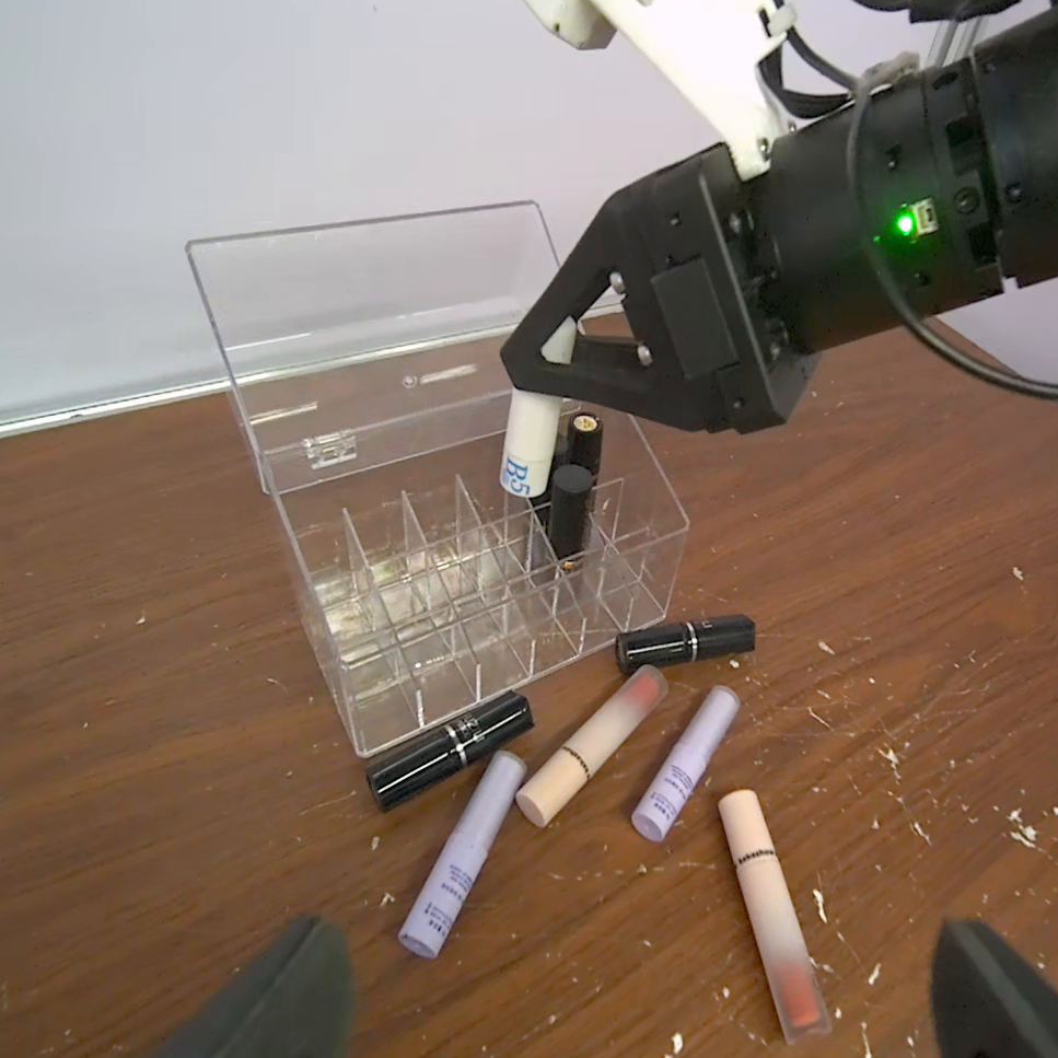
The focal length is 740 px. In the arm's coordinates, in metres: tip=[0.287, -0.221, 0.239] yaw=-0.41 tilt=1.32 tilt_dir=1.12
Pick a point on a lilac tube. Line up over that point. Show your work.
Lilac tube: at (466, 849)
Going straight down, the gripper lands: below the picture
Offset right in the picture ≈ -0.036 m
Offset up in the picture ≈ 0.104 m
Picture right, in the arm's axes = (cos(yaw), sin(yaw)) = (cos(-0.41), sin(-0.41)) = (0.917, -0.399)
Picture up, in the arm's axes = (-sin(yaw), cos(yaw)) = (0.399, 0.917)
Move = offset right · picture right + offset up · picture up = -0.036 · (0.917, -0.399) + 0.104 · (0.399, 0.917) = (0.008, 0.110) m
Target = tip + move = (0.287, -0.221) + (0.008, 0.110) = (0.295, -0.111) m
Distance to move = √(0.008² + 0.110²) = 0.110 m
Lined up before the move (within 0.02 m)? 0.110 ≥ 0.02, so no
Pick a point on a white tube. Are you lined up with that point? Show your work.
White tube: at (532, 411)
Going straight down, the gripper lands: below the picture
Offset right in the picture ≈ -0.028 m
Offset up in the picture ≈ 0.195 m
Picture right, in the arm's axes = (cos(yaw), sin(yaw)) = (cos(-0.41), sin(-0.41)) = (0.917, -0.399)
Picture up, in the arm's axes = (-sin(yaw), cos(yaw)) = (0.399, 0.917)
Move = offset right · picture right + offset up · picture up = -0.028 · (0.917, -0.399) + 0.195 · (0.399, 0.917) = (0.052, 0.190) m
Target = tip + move = (0.287, -0.221) + (0.052, 0.190) = (0.339, -0.031) m
Distance to move = √(0.052² + 0.190²) = 0.197 m
Lined up (within 0.02 m)? 0.197 ≥ 0.02, so no
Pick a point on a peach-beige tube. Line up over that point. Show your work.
Peach-beige tube: at (801, 1009)
Going straight down, the gripper lands: below the picture
Offset right in the picture ≈ 0.099 m
Offset up in the picture ≈ 0.057 m
Picture right, in the arm's axes = (cos(yaw), sin(yaw)) = (cos(-0.41), sin(-0.41)) = (0.917, -0.399)
Picture up, in the arm's axes = (-sin(yaw), cos(yaw)) = (0.399, 0.917)
Move = offset right · picture right + offset up · picture up = 0.099 · (0.917, -0.399) + 0.057 · (0.399, 0.917) = (0.114, 0.013) m
Target = tip + move = (0.287, -0.221) + (0.114, 0.013) = (0.401, -0.208) m
Distance to move = √(0.114² + 0.013²) = 0.115 m
Lined up before the move (within 0.02 m)? 0.115 ≥ 0.02, so no
